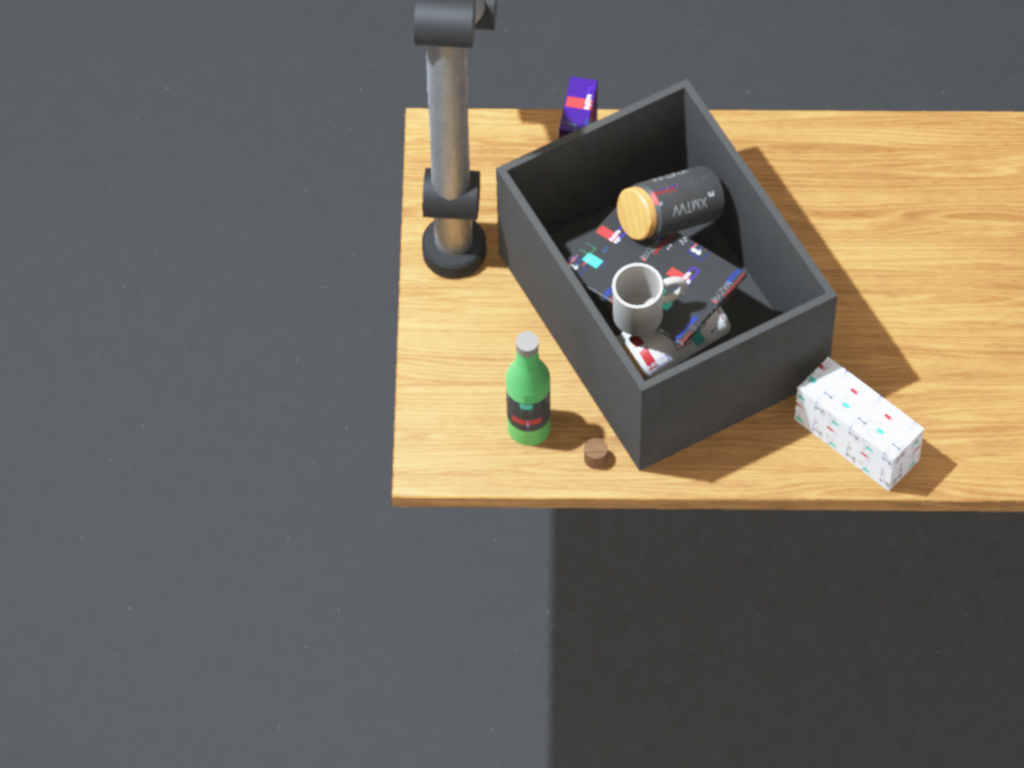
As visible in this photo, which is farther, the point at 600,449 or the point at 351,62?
the point at 351,62

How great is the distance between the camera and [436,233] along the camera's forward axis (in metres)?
5.448

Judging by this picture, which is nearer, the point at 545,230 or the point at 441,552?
the point at 545,230

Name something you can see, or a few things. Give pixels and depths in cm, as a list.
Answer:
- cylinder (595, 453): 531.8 cm
- box (858, 423): 526.6 cm

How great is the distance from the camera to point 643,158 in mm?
5485

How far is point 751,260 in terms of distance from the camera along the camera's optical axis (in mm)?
5451

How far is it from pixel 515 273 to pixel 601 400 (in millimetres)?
245

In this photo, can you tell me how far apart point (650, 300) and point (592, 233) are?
145 millimetres

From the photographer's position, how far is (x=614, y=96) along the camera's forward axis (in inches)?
261.74

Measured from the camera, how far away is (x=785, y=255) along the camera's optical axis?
17.405 ft

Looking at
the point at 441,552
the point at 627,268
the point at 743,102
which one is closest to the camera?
the point at 627,268

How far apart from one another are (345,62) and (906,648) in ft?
4.711

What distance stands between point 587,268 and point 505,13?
1.476 meters

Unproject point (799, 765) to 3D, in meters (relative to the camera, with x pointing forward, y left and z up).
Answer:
(6.025, -0.442, -0.587)

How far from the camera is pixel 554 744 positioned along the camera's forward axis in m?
6.049

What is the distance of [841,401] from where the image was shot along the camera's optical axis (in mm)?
5284

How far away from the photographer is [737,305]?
17.921ft

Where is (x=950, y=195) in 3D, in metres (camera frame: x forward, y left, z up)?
(5.552, -0.622, 0.267)
